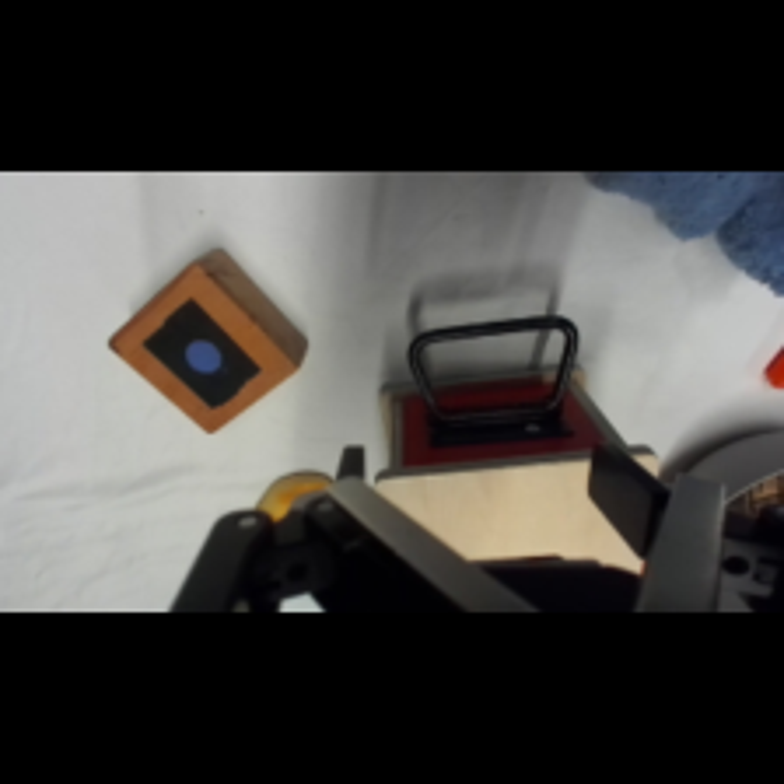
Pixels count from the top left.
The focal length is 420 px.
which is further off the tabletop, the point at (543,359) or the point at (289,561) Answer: point at (289,561)
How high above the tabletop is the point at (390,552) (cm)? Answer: 23.5
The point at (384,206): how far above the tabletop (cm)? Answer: 0.0
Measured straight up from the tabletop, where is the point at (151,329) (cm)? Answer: 3.8
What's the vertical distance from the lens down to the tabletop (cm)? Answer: 29.5
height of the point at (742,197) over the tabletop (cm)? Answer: 5.2
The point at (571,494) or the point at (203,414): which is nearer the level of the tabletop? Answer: point at (203,414)
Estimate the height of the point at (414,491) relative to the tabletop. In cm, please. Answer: 11.1
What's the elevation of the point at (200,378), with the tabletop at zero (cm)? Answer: 3.8
